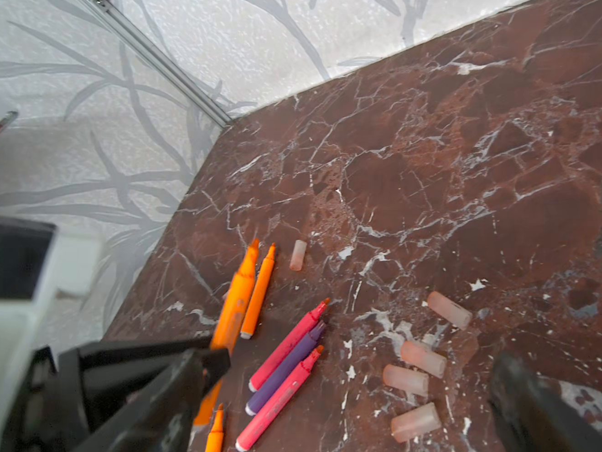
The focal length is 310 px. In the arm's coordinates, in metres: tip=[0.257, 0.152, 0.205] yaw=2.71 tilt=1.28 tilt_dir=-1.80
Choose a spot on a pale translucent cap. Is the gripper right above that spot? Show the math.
Pale translucent cap: pixel (419, 420)
Where the gripper would land: (497, 435)
Gap right in the image ≈ -0.050 m
Gap up in the image ≈ 0.011 m
Image right, in the arm's axes = (cos(yaw), sin(yaw)) = (cos(2.71), sin(2.71)) = (-0.908, 0.418)
Image up, in the arm's axes = (-sin(yaw), cos(yaw)) = (-0.418, -0.908)
Move = gap right · image right + gap up · image up = -0.050 · (-0.908, 0.418) + 0.011 · (-0.418, -0.908) = (0.041, -0.031) m
New position = tip + move = (0.257, 0.152) + (0.041, -0.031) = (0.298, 0.121) m
Distance to move = √(0.041² + (-0.031)²) = 0.051 m
Lined up (within 0.02 m)? 0.051 ≥ 0.02, so no
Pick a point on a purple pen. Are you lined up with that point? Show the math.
Purple pen: pixel (306, 344)
Where the gripper would land: (497, 435)
Gap right in the image ≈ -0.165 m
Gap up in the image ≈ 0.083 m
Image right, in the arm's axes = (cos(yaw), sin(yaw)) = (cos(2.71), sin(2.71)) = (-0.908, 0.418)
Image up, in the arm's axes = (-sin(yaw), cos(yaw)) = (-0.418, -0.908)
Move = gap right · image right + gap up · image up = -0.165 · (-0.908, 0.418) + 0.083 · (-0.418, -0.908) = (0.115, -0.144) m
New position = tip + move = (0.257, 0.152) + (0.115, -0.144) = (0.372, 0.008) m
Distance to move = √(0.115² + (-0.144)²) = 0.184 m
Lined up (within 0.02 m)? 0.184 ≥ 0.02, so no
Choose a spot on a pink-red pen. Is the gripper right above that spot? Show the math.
Pink-red pen: pixel (313, 316)
Where the gripper would land: (497, 435)
Gap right in the image ≈ -0.157 m
Gap up in the image ≈ 0.109 m
Image right, in the arm's axes = (cos(yaw), sin(yaw)) = (cos(2.71), sin(2.71)) = (-0.908, 0.418)
Image up, in the arm's axes = (-sin(yaw), cos(yaw)) = (-0.418, -0.908)
Move = gap right · image right + gap up · image up = -0.157 · (-0.908, 0.418) + 0.109 · (-0.418, -0.908) = (0.097, -0.165) m
New position = tip + move = (0.257, 0.152) + (0.097, -0.165) = (0.354, -0.013) m
Distance to move = √(0.097² + (-0.165)²) = 0.191 m
Lined up (within 0.02 m)? 0.191 ≥ 0.02, so no
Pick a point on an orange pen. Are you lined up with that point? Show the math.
Orange pen: pixel (227, 331)
Where the gripper would land: (497, 435)
Gap right in the image ≈ -0.132 m
Gap up in the image ≈ 0.052 m
Image right, in the arm's axes = (cos(yaw), sin(yaw)) = (cos(2.71), sin(2.71)) = (-0.908, 0.418)
Image up, in the arm's axes = (-sin(yaw), cos(yaw)) = (-0.418, -0.908)
Move = gap right · image right + gap up · image up = -0.132 · (-0.908, 0.418) + 0.052 · (-0.418, -0.908) = (0.098, -0.102) m
New position = tip + move = (0.257, 0.152) + (0.098, -0.102) = (0.355, 0.050) m
Distance to move = √(0.098² + (-0.102)²) = 0.141 m
Lined up (within 0.02 m)? 0.141 ≥ 0.02, so no
